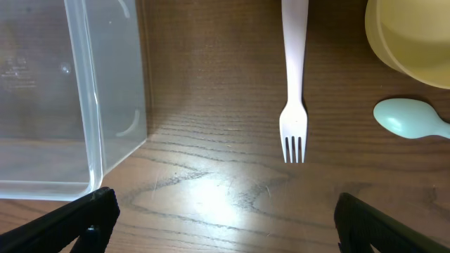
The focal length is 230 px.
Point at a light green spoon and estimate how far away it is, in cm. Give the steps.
Position in the image: (406, 116)
Opposite edges: (411, 99), (411, 138)
Span in the image = 138 - 99 = 39 px
Actual span ~ 3.4 cm
Depth = focal length * actual span / span in the image = 230 * 3.4 / 39 = 20.1 cm
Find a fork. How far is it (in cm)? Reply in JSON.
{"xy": [292, 117], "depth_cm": 21.3}
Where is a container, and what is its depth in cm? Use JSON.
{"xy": [74, 128], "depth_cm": 25.4}
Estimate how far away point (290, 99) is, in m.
0.209
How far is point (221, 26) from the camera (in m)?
0.210
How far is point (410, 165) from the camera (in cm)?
21.2
